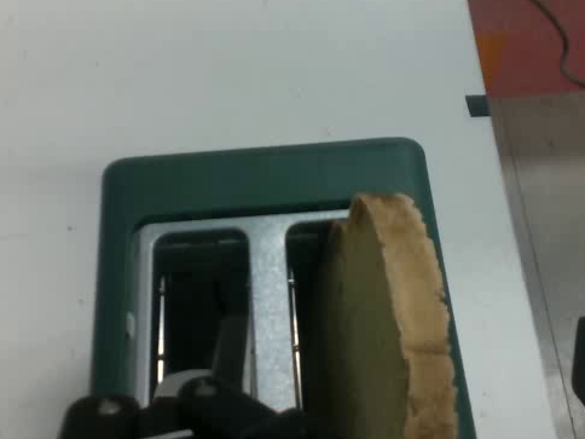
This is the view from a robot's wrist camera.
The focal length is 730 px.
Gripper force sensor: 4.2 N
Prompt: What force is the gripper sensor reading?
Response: The gripper force sensor reads 4.2 N.

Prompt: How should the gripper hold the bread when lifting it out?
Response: Gently, so it isn't crushed

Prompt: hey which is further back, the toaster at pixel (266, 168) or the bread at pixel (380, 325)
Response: the toaster

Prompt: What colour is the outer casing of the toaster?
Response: The toaster's casing is dark green.

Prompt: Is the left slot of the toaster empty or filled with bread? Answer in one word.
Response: Empty

